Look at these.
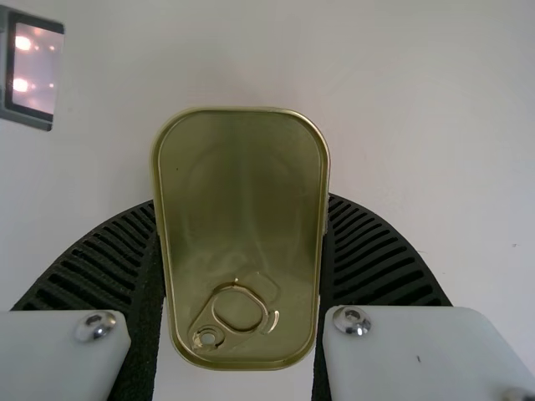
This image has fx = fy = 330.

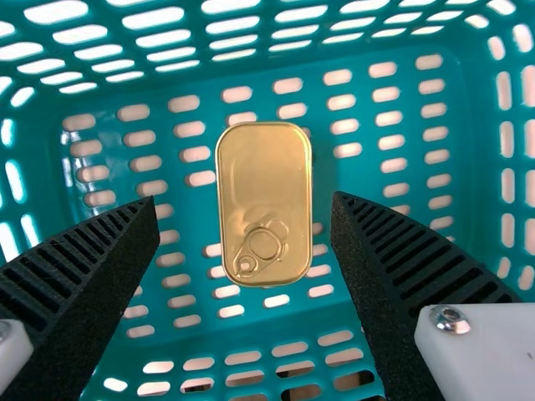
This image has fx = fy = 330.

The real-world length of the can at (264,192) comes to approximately 4.0 inches.
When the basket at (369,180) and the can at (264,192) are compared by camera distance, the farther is the basket.
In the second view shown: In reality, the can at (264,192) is 2.2 inches wide.
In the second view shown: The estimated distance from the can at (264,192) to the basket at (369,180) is 4.0 inches.
